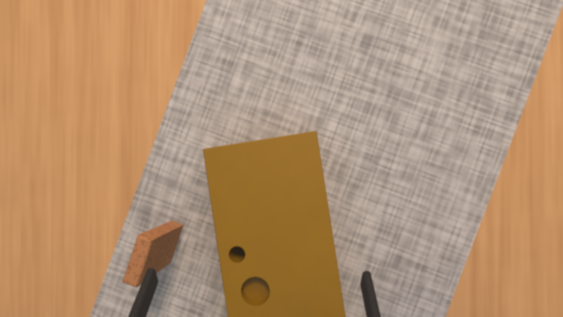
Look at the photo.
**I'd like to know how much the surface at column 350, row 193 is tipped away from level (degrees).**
0

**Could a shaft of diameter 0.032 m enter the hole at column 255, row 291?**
nope

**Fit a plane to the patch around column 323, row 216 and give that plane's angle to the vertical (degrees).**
90

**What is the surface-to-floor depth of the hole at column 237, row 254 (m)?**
0.018

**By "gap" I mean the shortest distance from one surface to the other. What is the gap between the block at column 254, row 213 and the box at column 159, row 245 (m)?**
0.025

